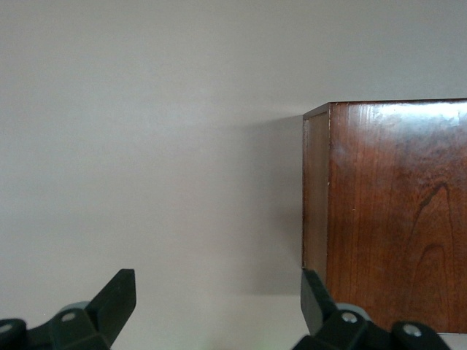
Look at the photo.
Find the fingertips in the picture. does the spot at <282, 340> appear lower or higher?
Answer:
The spot at <282, 340> is lower in the picture.
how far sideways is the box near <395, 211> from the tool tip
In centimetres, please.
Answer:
24 centimetres right or so.
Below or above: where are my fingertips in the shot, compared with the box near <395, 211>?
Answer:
In the shot, the fingertips are below the box near <395, 211>.
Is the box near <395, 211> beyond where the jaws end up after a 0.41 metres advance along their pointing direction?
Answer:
No
